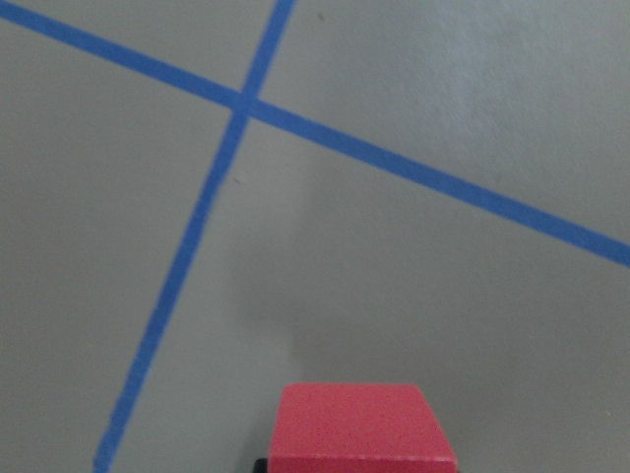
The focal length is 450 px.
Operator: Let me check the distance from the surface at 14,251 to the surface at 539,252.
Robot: About 27.6 centimeters.
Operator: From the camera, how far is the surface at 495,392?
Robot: About 22.3 centimeters.
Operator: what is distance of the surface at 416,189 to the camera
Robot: About 23.2 centimeters.
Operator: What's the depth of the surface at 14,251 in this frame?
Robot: About 24.7 centimeters.
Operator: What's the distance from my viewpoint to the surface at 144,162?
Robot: About 24.4 centimeters.
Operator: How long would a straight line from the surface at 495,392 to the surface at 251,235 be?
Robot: About 14.5 centimeters.
